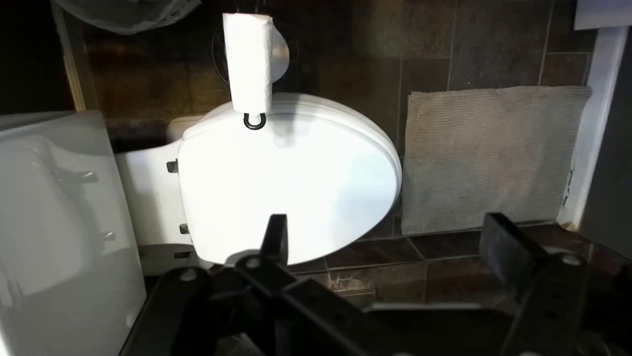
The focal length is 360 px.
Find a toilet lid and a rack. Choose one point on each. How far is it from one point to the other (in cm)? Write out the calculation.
Toilet lid: pixel (291, 183), depth ≈ 69.8 cm
Rack: pixel (254, 128), depth ≈ 49.0 cm
Difference in the image plane ≈ 8.5 cm
Depth difference = 69.8 − 49.0 = 20.8 cm
Total distance = √(difference in the image plane² + depth difference²) = √(8.5² + 20.8²) = 22.5 cm
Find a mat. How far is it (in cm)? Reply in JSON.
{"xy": [493, 158], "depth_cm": 117.4}
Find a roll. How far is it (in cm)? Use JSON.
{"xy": [249, 65], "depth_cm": 46.0}
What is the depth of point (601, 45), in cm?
109.8
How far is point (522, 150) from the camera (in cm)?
117.9
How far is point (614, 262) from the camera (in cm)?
115.2
